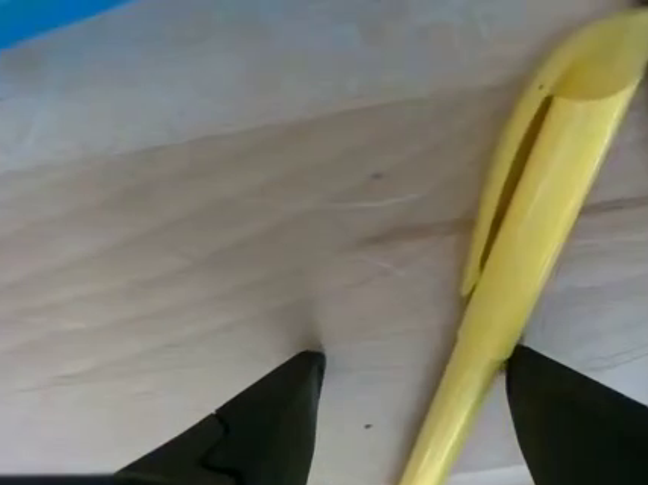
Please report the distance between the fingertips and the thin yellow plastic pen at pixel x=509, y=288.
about 3.0cm

